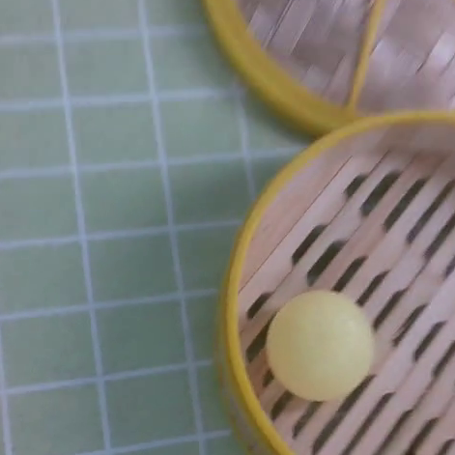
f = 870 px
the smooth pale yellow bun located at (322, 340) - width ... 5.1 cm
farther one between the basket located at (429, 216) and the smooth pale yellow bun located at (322, 340) ... the basket
